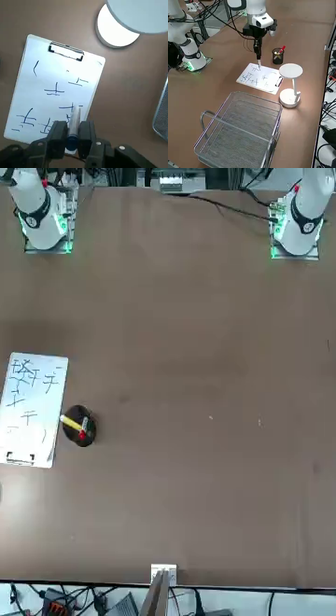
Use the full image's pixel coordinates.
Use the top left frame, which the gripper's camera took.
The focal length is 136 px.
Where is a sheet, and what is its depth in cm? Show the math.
Pixel: (57, 98)
Edges: (15, 85), (91, 103)
Size in the image = √((91 − 15)² + (103 − 85)²) = 78 px
Real size ≈ 22.3 cm
Distance = focal length × real size / size in the image = 136 × 22.3 / 78 = 38.9 cm
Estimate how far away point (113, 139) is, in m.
0.421
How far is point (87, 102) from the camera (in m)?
0.397
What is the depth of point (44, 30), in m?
0.363
